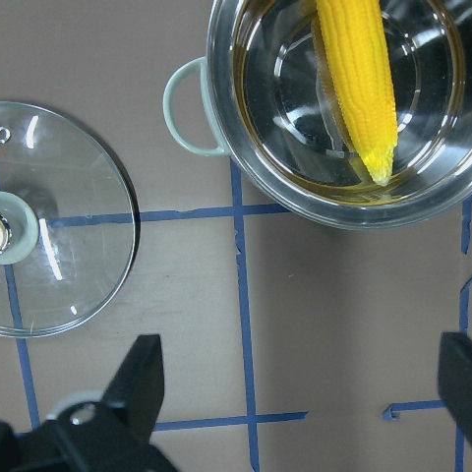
Give the sideways, vertical and forward/back distances from the fingertips to the corn seen at (351, 24).
=> The TCP reaches the corn seen at (351, 24) after a tool-frame translation of 1.9 in to the right, 6.2 in up and 9.1 in forward.
